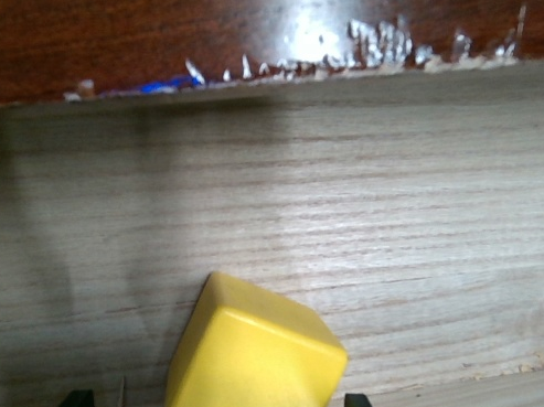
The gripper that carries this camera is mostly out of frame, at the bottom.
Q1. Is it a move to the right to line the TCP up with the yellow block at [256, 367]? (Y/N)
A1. Y

